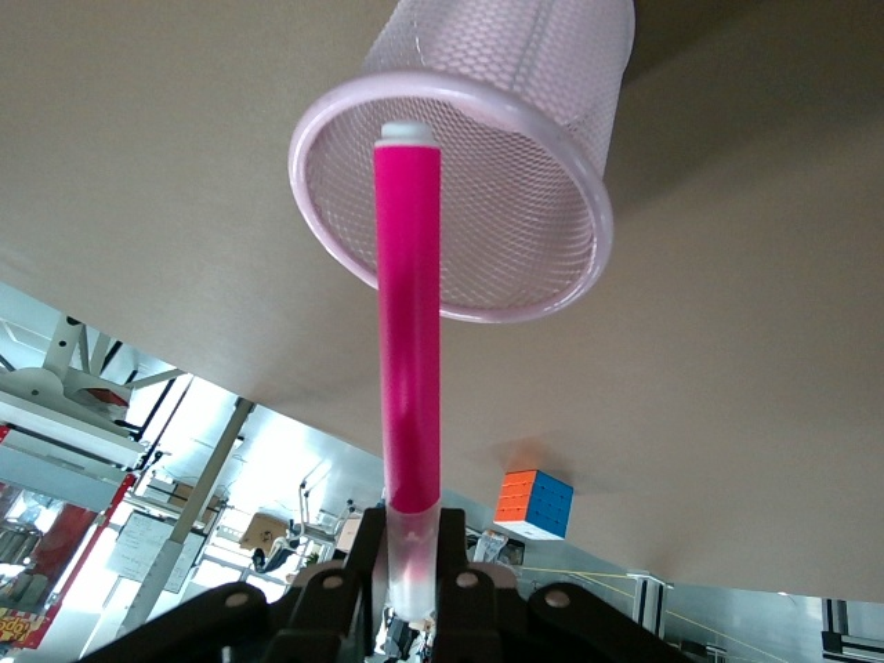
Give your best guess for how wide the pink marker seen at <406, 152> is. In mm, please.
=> 13 mm.
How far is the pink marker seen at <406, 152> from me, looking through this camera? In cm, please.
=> 10.3 cm.
